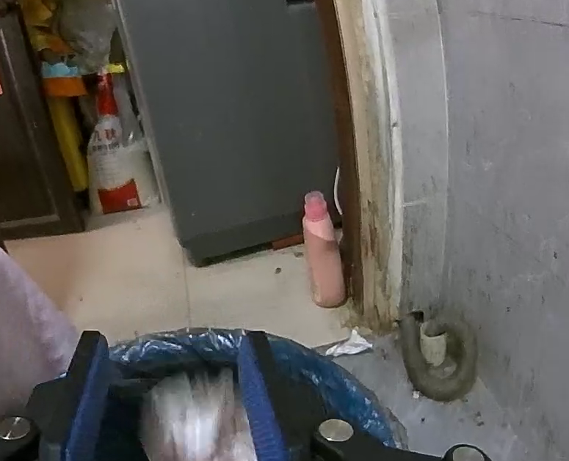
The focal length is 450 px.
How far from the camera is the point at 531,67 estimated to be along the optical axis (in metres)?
0.459

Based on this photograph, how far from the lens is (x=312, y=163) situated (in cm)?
108.5

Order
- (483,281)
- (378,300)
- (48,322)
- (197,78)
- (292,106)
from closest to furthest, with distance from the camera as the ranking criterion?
1. (48,322)
2. (483,281)
3. (378,300)
4. (197,78)
5. (292,106)

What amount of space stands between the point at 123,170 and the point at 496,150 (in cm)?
122.5

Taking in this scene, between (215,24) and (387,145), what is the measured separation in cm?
47.3

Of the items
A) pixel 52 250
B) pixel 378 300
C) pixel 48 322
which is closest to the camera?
pixel 48 322

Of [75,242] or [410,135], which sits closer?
[410,135]

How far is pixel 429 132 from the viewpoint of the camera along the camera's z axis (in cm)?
68.7

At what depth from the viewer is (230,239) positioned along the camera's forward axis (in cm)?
111.4

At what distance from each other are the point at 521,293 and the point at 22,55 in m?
1.405

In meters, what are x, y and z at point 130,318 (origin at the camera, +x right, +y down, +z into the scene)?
(-0.345, 0.203, 0.972)

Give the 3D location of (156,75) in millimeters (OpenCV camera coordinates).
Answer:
(-261, -333, 897)

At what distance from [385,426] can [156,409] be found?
0.179 meters

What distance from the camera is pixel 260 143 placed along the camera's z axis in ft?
3.374

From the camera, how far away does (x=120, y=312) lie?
0.994m

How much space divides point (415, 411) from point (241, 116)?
0.703 metres

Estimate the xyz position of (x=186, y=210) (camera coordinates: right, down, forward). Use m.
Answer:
(-0.231, -0.047, 1.048)

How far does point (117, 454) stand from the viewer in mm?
320

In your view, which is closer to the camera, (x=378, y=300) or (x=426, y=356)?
(x=426, y=356)

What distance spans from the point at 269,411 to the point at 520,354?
2.102ft

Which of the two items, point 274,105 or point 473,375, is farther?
point 274,105

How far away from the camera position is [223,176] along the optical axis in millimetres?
1037

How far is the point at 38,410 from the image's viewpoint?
78 mm
